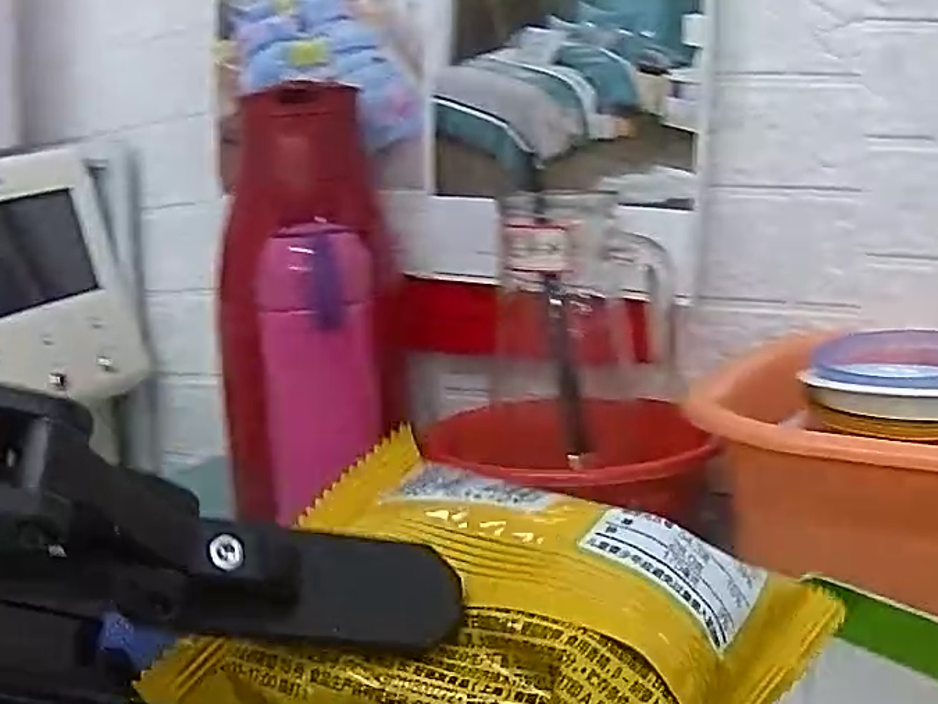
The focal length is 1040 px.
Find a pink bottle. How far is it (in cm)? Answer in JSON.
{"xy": [318, 278], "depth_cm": 51.9}
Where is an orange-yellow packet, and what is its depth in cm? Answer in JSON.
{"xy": [612, 630], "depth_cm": 14.1}
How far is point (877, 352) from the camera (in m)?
0.50
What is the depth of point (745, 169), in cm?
63.0
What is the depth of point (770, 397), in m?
0.53
